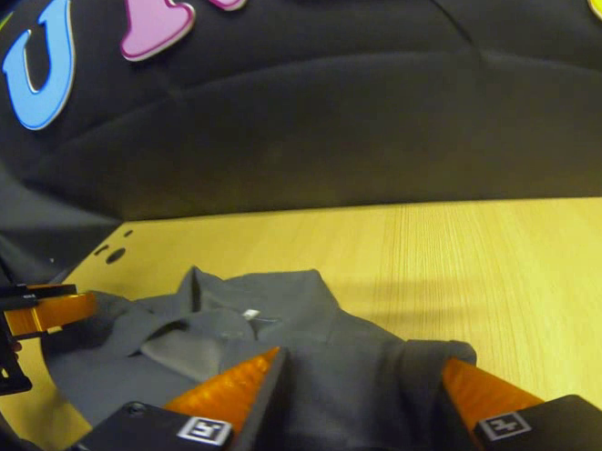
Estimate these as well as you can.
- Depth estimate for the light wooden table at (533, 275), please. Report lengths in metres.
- Roughly 0.226 metres from the viewpoint.
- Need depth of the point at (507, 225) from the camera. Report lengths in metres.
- That's 0.299 metres.
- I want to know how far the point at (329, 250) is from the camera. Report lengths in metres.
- It's roughly 0.367 metres from the lens.
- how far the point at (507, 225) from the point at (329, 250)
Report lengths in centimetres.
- Close to 23.2 centimetres.
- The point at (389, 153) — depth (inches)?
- That's 12.8 inches.
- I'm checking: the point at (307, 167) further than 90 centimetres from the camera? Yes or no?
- No
